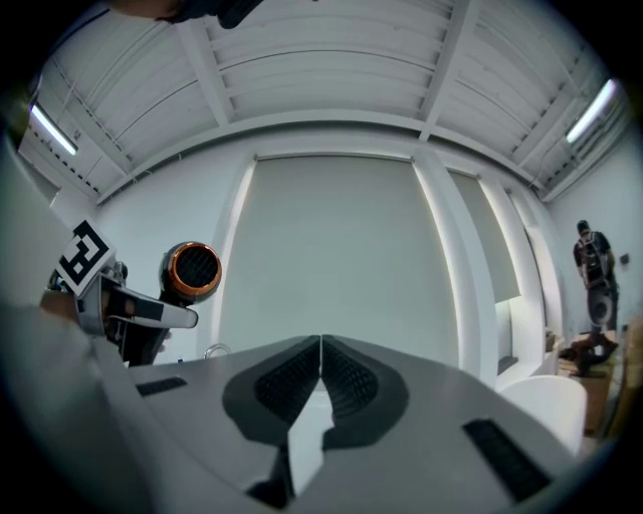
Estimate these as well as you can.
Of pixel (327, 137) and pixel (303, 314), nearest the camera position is pixel (303, 314).
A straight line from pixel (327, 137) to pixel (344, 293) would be 1194 mm long.
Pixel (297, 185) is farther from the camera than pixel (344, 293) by 234 mm.
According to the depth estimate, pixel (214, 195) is 832 mm from the camera.
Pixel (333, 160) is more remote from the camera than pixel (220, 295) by 388 mm.
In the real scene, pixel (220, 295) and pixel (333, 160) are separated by 1292 mm, point to point.
